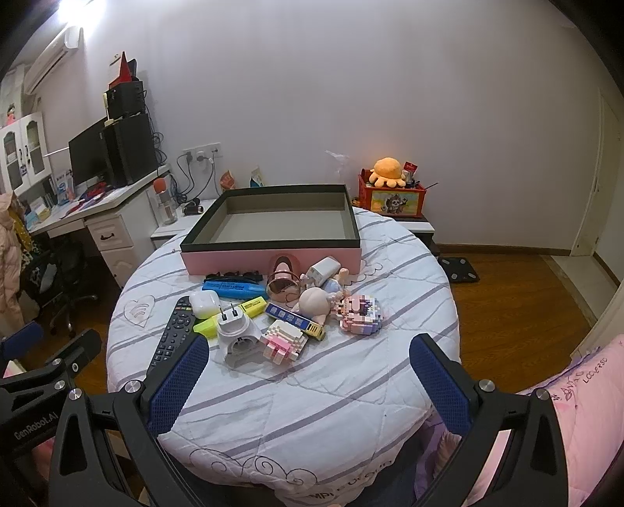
1. Would you say the pink block toy at pixel (285, 343) or the pink box at pixel (273, 257) is farther from the camera?
The pink box is deeper.
2. Pick the farther one: pixel (371, 123) or the desk at pixel (351, 390).
Pixel (371, 123), it's more distant.
3. Depth to the white plug adapter at pixel (238, 332), please.
It's roughly 23.5 centimeters from the lens.
4. Is distance camera to pixel (479, 169) smaller than 68 centimeters? (yes/no)
No.
5. Tell me how far into the scene pixel (403, 373) sits, measured from the camera.
Its depth is about 22.3 centimeters.
6. Work out how far the white plug adapter at pixel (238, 332) is from pixel (479, 169).
The distance is about 163.7 centimeters.
